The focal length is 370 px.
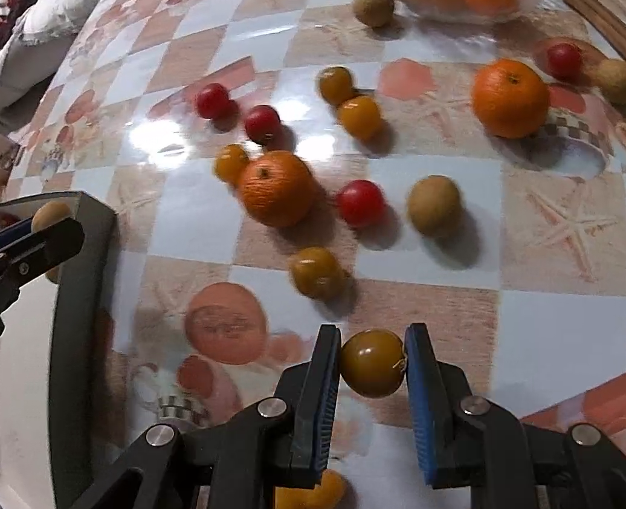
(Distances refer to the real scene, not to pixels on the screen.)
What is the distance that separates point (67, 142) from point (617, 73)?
43.6 cm

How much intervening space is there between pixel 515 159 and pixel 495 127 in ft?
0.064

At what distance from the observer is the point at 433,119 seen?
17.4cm

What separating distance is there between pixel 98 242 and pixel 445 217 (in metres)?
0.221

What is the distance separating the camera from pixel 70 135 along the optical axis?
0.300 m

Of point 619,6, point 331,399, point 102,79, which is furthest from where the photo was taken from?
point 102,79

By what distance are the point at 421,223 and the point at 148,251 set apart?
16.3 centimetres

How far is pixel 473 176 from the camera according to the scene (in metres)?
0.160

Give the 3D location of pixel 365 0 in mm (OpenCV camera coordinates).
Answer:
(26, -153, 186)

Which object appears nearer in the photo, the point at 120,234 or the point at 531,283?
the point at 531,283

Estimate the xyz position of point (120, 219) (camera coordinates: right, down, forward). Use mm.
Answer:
(-135, -23, 234)

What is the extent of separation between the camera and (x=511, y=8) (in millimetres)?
147

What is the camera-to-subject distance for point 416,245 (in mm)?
162

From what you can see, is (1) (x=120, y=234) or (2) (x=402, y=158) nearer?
(2) (x=402, y=158)

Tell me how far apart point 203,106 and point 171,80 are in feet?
0.257

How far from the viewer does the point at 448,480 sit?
6.0 cm

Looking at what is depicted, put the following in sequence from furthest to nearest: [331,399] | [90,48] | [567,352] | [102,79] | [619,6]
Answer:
[90,48] > [102,79] > [619,6] > [567,352] > [331,399]

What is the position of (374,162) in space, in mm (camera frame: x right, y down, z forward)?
(30, -45, 179)

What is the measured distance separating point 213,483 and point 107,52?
1.427 ft

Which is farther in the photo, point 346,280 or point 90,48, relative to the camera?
point 90,48

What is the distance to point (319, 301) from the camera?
0.559 feet

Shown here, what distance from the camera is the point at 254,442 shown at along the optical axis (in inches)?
2.63

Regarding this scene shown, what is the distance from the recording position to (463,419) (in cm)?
6.8
